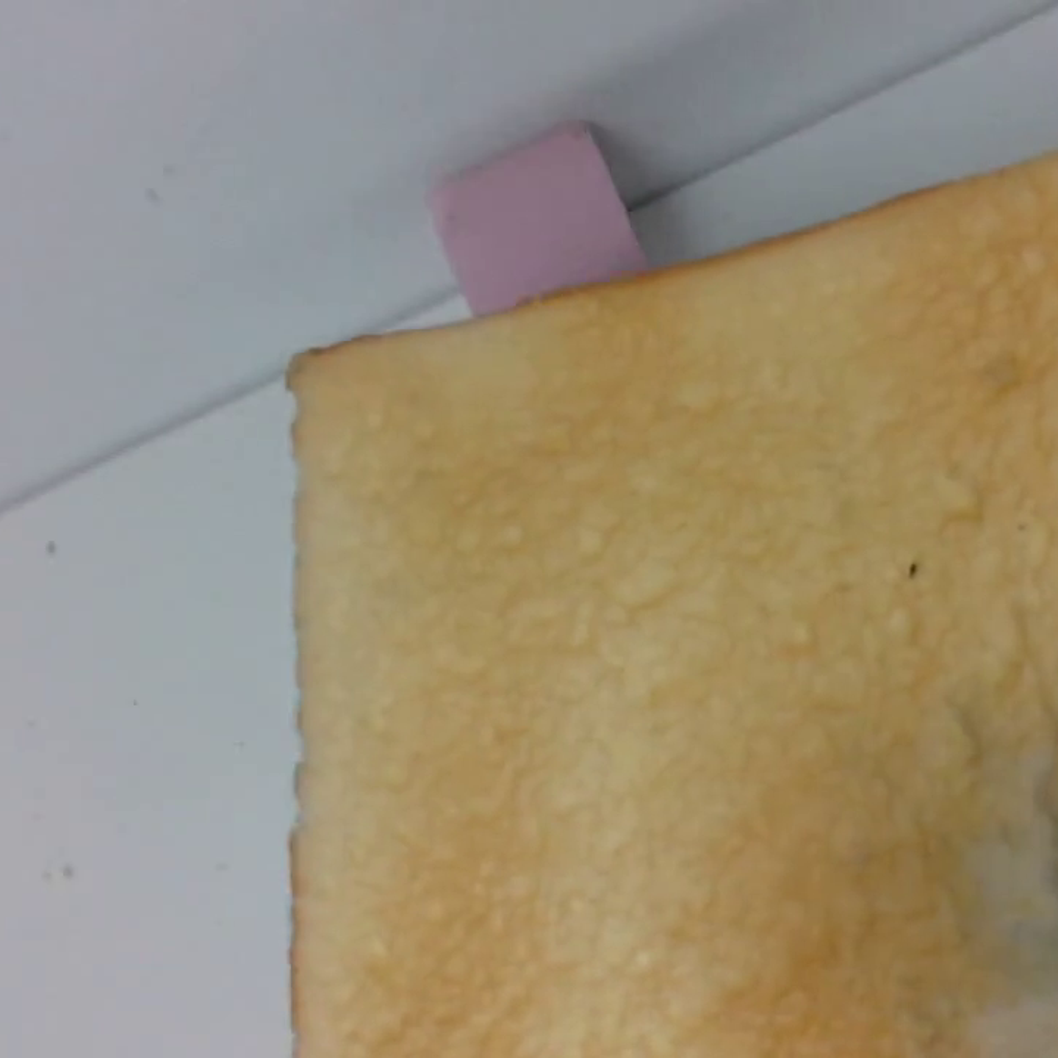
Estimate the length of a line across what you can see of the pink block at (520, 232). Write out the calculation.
Actual size ≈ 3.6 cm
Edge pixels: (450, 263), (614, 192)
Size in the image = sqrt((614 - 450)^2 + (263 - 192)^2) = 179 px
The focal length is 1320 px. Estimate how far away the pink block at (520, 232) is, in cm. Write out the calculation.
Depth = focal length * actual size / size in the image = 1320 * 3.6 / 179 = 26.5 cm
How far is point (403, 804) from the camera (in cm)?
16.1
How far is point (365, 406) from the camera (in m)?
0.177
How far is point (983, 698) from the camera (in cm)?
13.2
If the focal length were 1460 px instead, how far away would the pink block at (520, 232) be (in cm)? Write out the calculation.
Depth = focal length * actual size / size in the image = 1460 * 3.6 / 179 = 29.4 cm
